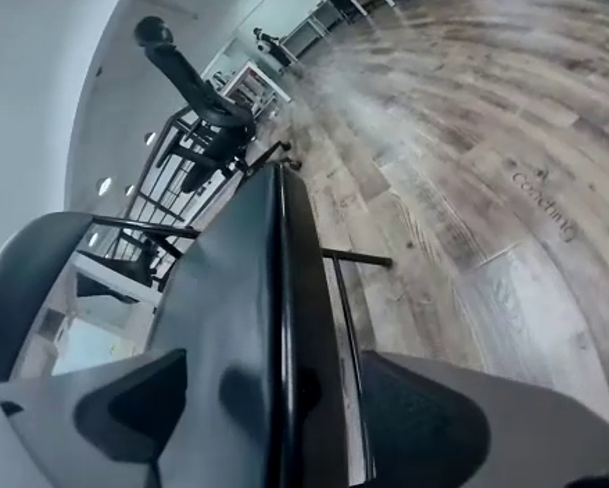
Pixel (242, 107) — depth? The camera is 105.3cm from pixel (242, 107).
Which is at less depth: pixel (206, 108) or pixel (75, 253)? Closer: pixel (75, 253)
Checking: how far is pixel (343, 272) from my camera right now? Estimated at 62.9cm.
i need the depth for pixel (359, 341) Approximately 48.1cm.
